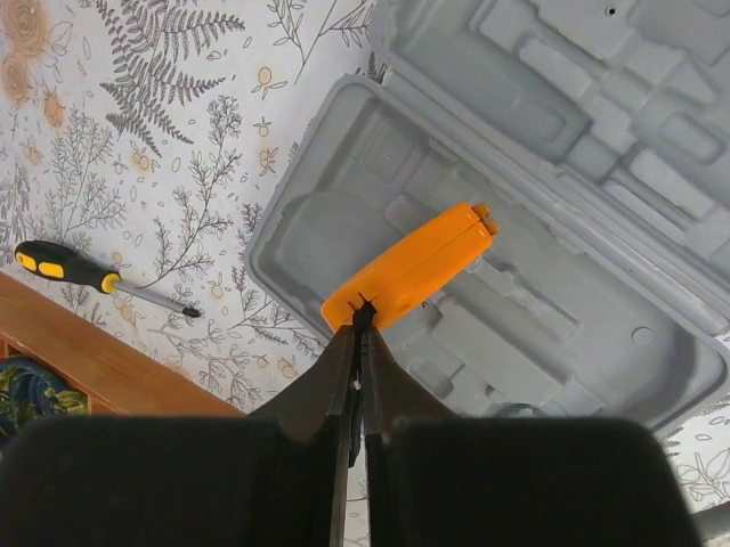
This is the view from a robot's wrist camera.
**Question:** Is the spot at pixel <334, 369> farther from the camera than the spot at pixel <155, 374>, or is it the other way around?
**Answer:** spot at pixel <155, 374>

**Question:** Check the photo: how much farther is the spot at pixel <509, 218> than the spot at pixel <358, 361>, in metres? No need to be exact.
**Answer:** 0.08

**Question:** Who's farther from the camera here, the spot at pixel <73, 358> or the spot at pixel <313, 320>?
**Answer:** spot at pixel <73, 358>

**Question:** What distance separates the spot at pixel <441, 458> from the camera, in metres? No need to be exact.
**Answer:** 0.03

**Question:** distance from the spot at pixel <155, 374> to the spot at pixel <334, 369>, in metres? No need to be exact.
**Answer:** 0.27

